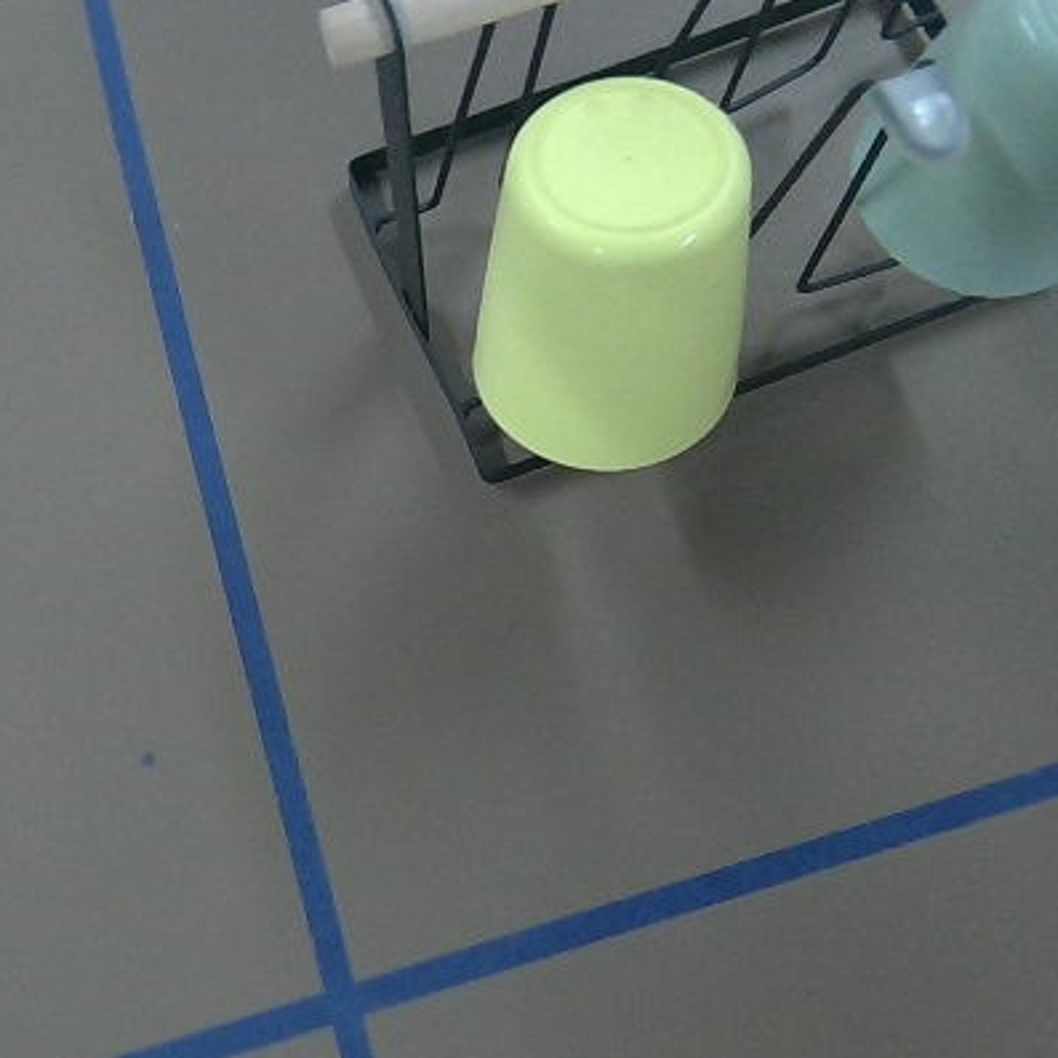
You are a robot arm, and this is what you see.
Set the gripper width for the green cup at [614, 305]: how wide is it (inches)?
2.5 inches
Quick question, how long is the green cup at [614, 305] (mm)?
104 millimeters
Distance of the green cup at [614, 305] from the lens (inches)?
11.6 inches
